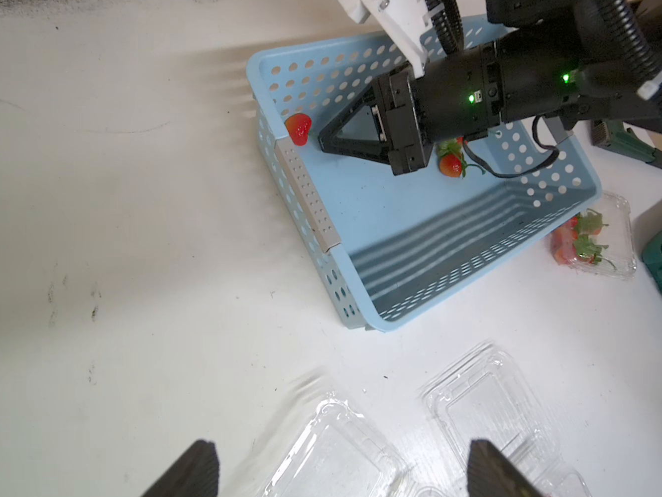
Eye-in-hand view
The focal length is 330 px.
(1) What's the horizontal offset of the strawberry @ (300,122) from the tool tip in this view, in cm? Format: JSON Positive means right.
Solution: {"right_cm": -4.1}
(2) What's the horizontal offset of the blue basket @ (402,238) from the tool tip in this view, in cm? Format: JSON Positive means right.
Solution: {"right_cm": 6.0}
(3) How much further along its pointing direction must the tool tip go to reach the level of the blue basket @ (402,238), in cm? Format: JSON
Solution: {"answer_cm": 25.2}
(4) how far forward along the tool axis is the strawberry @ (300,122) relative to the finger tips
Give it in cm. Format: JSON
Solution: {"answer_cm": 27.6}
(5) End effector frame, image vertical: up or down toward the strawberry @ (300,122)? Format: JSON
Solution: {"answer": "up"}
